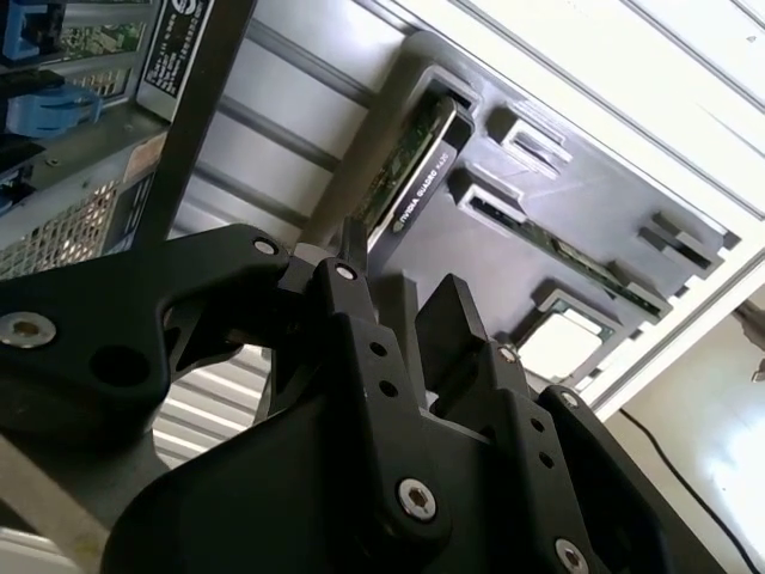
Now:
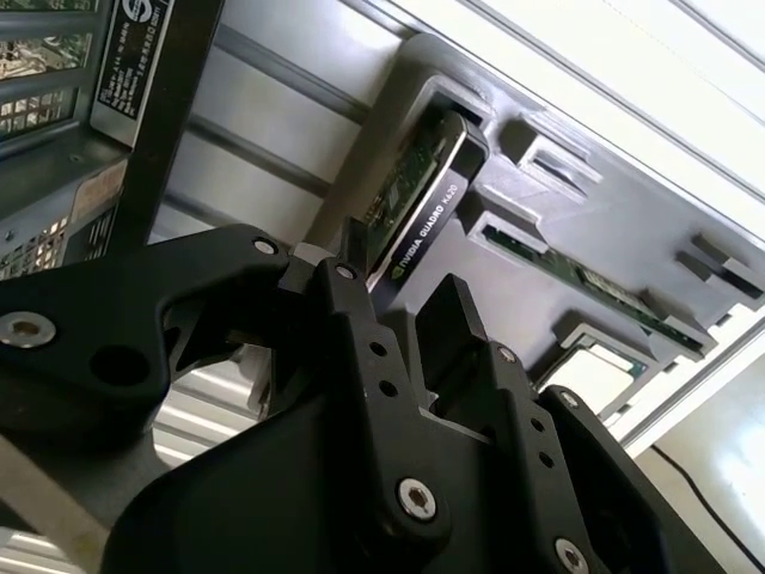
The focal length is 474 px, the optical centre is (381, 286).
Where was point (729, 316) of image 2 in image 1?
[686, 288]
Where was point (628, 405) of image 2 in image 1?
[598, 370]
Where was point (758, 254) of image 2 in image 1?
[709, 231]
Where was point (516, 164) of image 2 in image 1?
[500, 144]
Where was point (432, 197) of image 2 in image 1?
[427, 164]
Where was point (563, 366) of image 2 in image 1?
[540, 328]
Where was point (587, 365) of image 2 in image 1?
[561, 327]
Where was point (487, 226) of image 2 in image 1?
[474, 198]
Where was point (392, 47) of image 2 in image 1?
[397, 41]
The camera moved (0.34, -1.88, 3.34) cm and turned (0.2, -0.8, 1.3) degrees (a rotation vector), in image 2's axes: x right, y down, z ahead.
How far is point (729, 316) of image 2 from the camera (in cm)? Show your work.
Same point in image 1: (686, 288)
Lens distortion: small
With the camera's turn undone = (686, 288) rotated by (-0.2, 0.8, -1.3) degrees = (695, 283)
Shift in x = 695 - 729 = -34 px
Pixels from centre = 695 - 381 = 314 px
Depth = (focal length * move right - pixels from centre * move ahead) / shift = (474 * 0.34 - 314 * 3.34) / (-34) = (161.16 - 1048.76) / (-34) = -887.6 / (-34) = 26.1 cm
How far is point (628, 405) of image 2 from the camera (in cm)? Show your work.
Same point in image 1: (598, 370)
Lens distortion: small
With the camera's turn undone = (598, 370) rotated by (-0.2, 0.8, -1.3) degrees = (608, 367)
Shift in y = 367 - 405 = -38 px
Pixels from centre = 367 - 286 = 81 px
Depth = (focal length * move down - pixels from centre * move ahead) / shift = (474 * (-1.88) - 81 * 3.34) / (-38) = (-891.12 - 270.54) / (-38) = -1161.66 / (-38) = 30.6 cm
